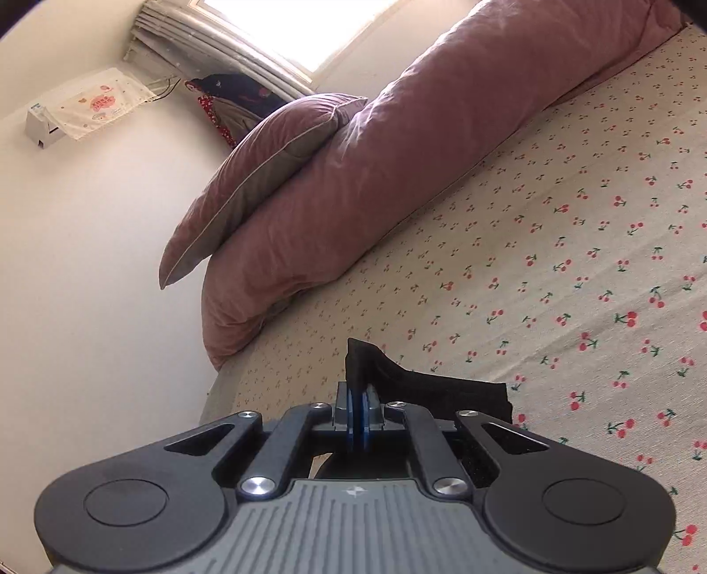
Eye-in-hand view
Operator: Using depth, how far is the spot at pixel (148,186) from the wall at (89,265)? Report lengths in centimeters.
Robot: Best guess: 61.5 cm.
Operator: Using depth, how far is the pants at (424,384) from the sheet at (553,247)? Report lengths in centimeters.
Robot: Best guess: 21.3 cm.
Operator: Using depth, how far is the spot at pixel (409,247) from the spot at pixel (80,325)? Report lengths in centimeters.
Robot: Best guess: 137.1 cm.
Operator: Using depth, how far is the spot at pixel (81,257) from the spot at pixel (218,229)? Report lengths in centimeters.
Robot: Best guess: 100.0 cm.
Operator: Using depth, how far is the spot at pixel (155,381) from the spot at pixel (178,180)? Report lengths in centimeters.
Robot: Best guess: 120.5 cm.
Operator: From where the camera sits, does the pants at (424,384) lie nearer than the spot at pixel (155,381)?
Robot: Yes
